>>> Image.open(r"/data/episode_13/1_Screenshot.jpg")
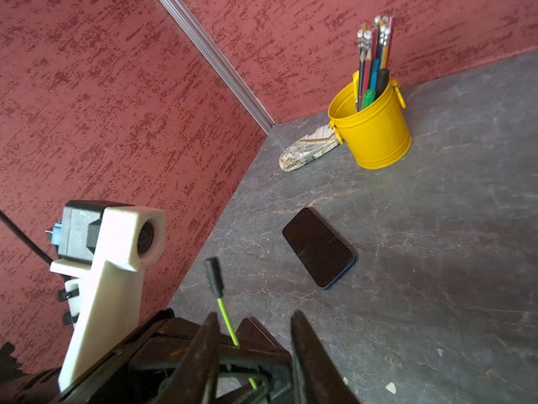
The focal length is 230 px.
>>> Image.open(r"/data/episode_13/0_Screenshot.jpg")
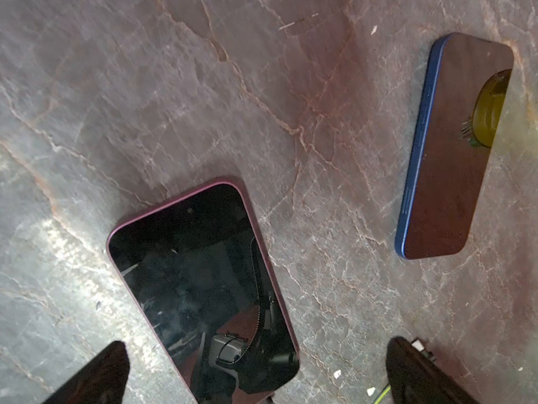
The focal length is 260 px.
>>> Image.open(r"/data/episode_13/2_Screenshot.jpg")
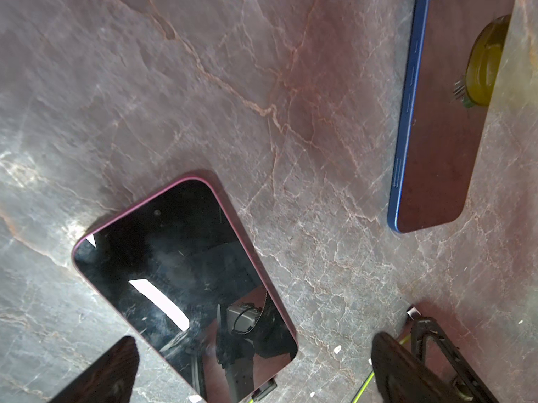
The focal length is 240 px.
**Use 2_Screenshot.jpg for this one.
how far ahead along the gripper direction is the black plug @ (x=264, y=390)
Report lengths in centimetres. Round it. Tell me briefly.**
The black plug @ (x=264, y=390) is 4 cm ahead.

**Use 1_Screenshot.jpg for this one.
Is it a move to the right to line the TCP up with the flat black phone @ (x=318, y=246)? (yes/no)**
yes

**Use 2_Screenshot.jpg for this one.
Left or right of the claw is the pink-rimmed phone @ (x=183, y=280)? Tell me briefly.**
Should be left.

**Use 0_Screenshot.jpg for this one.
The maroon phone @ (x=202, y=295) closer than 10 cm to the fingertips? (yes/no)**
yes

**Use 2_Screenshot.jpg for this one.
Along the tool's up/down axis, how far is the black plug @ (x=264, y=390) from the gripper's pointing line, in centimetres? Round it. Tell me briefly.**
That's 10 cm down, gripper frame.

